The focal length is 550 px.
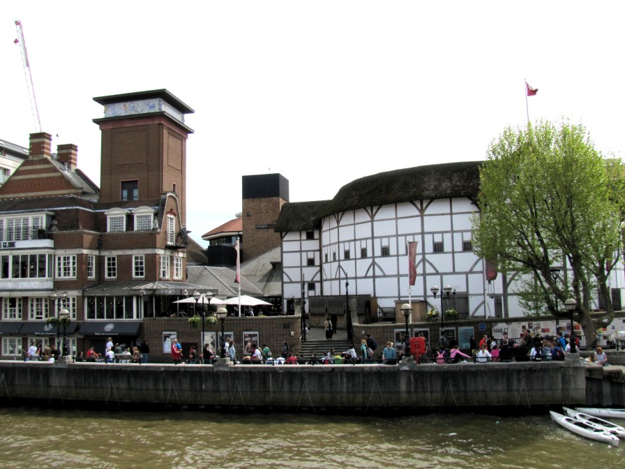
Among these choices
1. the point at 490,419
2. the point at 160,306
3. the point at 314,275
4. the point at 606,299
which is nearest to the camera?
the point at 490,419

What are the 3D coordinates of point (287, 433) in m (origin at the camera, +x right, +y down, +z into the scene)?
(-0.91, 7.31, 20.14)

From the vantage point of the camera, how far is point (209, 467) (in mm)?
16401

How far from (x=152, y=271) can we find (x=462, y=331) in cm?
2079

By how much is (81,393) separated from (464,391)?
17.1 meters

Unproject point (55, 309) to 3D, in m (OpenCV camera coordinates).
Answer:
(-17.28, 5.04, 36.90)

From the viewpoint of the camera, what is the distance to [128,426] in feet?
71.6

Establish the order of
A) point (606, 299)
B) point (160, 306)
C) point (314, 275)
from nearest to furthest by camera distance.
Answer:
point (606, 299), point (160, 306), point (314, 275)

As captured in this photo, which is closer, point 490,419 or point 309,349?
point 490,419

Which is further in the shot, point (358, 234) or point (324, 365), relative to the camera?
point (358, 234)

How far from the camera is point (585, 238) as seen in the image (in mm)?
25601

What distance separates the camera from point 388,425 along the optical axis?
68.3 ft

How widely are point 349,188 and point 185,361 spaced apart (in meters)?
19.1

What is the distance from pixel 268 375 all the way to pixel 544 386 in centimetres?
1112

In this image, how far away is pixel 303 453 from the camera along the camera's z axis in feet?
57.8

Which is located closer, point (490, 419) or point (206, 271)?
point (490, 419)

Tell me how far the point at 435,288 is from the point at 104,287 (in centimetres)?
2144

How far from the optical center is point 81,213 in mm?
38685

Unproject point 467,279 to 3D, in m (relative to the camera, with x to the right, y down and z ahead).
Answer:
(9.68, 2.83, 34.76)

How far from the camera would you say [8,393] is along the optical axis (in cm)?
2660

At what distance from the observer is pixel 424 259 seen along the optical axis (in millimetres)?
35723

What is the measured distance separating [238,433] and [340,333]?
1422 cm

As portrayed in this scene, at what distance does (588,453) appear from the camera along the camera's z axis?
55.5 ft
